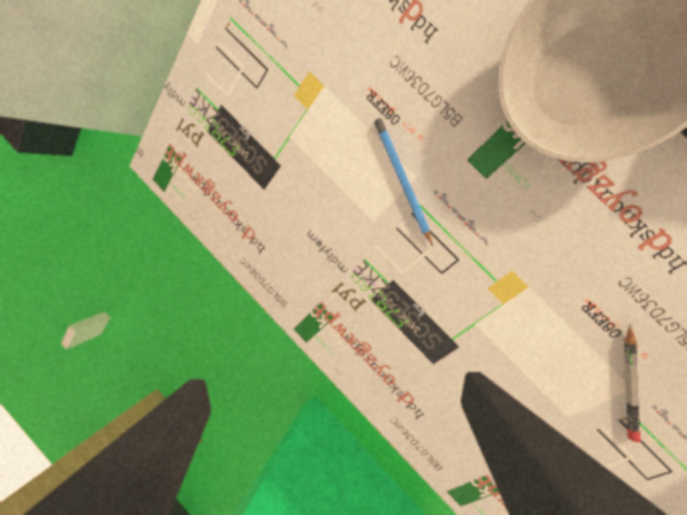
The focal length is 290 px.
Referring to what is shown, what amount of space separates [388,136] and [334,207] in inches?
3.60

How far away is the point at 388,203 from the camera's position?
0.300 m

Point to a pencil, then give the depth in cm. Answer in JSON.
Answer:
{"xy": [403, 179], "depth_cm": 28.2}

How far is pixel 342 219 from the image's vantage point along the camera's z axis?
0.321 m

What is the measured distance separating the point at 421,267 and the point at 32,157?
2502 mm

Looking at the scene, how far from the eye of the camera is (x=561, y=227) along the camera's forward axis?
0.255 metres

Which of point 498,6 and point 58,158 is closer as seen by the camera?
point 498,6

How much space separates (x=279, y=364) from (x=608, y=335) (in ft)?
4.736

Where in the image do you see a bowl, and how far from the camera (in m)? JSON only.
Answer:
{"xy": [596, 77], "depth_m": 0.221}

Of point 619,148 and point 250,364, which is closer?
point 619,148

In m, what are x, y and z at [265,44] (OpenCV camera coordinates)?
(-0.082, -0.223, 0.301)

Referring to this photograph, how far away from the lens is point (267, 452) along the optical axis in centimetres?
170.0

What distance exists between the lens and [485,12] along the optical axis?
0.775ft

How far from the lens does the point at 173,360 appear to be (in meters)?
1.773

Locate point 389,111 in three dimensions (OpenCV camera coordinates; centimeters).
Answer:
(4.5, -14.1, 27.8)

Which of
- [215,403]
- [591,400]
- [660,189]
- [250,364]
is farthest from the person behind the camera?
[215,403]

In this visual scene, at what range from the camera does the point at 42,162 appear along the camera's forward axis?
172.0 cm

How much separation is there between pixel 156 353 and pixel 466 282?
2086 mm

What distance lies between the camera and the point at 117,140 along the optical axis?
58.34 inches
